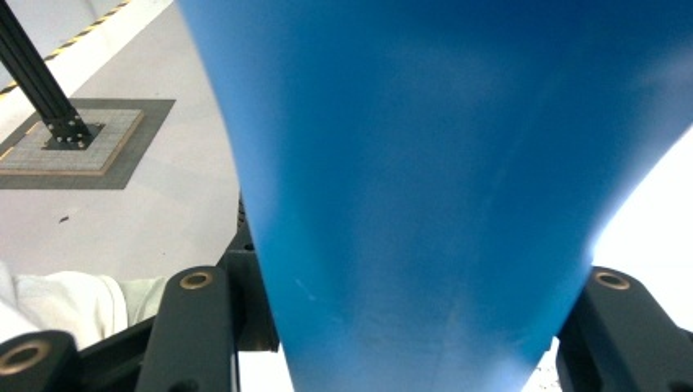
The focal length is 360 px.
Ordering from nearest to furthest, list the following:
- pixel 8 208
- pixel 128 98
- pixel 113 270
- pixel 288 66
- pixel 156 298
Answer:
pixel 288 66
pixel 156 298
pixel 113 270
pixel 8 208
pixel 128 98

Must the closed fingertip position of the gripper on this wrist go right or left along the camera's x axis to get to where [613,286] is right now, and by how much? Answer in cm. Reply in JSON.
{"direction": "right", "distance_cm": 4.6}

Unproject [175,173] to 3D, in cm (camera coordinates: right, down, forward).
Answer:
(-63.7, -7.9, 132.2)

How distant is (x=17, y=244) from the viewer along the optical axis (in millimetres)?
1093

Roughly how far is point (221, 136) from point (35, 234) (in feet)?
2.286

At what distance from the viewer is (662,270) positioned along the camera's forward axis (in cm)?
30.7

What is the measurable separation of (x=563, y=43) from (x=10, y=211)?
1618 millimetres

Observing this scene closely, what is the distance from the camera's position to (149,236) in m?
1.126

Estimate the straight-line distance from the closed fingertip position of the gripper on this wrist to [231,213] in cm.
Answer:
115.7

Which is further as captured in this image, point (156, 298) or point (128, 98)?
point (128, 98)

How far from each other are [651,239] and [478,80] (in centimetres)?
40.8

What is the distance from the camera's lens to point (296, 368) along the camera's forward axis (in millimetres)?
80

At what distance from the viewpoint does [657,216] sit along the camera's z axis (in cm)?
35.1

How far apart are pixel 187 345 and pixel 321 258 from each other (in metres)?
0.027

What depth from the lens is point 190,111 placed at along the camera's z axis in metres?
1.601

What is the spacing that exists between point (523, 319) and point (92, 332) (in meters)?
0.393

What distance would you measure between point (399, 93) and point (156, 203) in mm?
1357

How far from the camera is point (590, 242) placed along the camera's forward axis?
5.2cm

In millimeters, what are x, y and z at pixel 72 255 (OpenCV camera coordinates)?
(-831, 184, 1070)

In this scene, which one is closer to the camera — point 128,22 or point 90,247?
point 90,247

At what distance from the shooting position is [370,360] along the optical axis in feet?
0.218

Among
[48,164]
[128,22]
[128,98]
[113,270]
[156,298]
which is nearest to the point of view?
[156,298]

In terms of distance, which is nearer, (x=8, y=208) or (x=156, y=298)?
(x=156, y=298)

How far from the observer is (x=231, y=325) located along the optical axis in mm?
64

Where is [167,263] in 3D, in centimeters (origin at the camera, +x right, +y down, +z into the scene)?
(-53.6, 20.7, 106.1)

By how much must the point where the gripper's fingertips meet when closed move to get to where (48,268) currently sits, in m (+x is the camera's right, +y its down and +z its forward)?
(-0.887, 0.211, 0.926)

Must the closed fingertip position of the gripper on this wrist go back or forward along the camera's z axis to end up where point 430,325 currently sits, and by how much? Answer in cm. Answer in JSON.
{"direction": "back", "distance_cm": 5.4}
